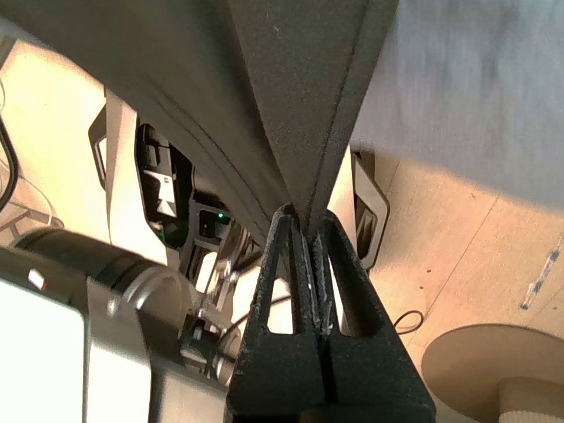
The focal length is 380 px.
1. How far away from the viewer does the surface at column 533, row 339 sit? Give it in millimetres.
845 millimetres
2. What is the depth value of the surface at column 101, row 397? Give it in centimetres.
27.5 centimetres
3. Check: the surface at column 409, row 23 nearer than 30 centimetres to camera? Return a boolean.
true
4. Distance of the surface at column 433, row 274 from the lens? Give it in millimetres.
866 millimetres
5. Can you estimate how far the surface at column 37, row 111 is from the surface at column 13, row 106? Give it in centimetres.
11.0 centimetres
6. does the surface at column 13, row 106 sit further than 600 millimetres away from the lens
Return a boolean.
true
